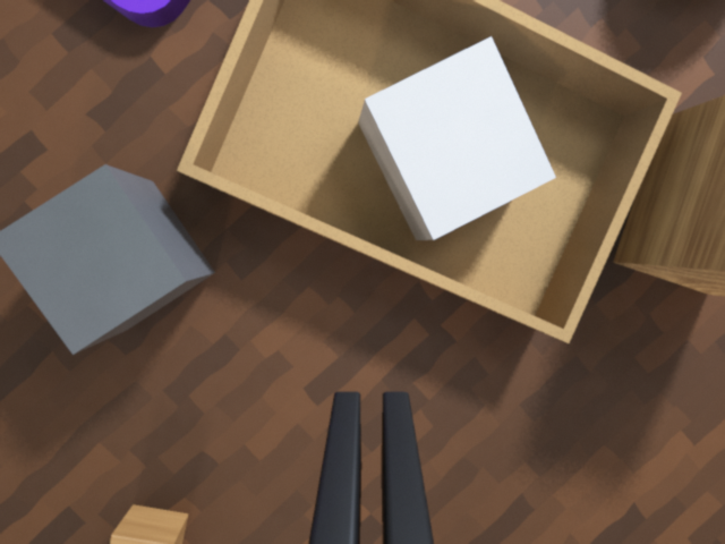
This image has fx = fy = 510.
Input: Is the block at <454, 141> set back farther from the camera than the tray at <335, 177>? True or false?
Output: false
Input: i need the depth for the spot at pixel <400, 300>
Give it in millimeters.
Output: 270 mm
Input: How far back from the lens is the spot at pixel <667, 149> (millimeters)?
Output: 261 mm
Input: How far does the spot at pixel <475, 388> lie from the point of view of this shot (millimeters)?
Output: 276 mm
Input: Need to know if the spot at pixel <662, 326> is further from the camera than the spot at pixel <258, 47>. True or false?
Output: true
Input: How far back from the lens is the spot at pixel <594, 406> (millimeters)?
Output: 282 mm
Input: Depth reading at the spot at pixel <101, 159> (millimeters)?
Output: 254 mm
